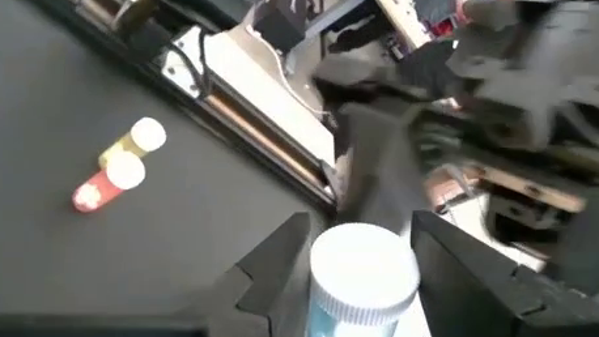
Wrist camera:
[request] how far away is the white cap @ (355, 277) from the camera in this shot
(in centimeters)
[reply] 9
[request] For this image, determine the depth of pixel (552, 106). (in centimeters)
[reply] 13
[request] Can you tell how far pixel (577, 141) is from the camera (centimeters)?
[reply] 13
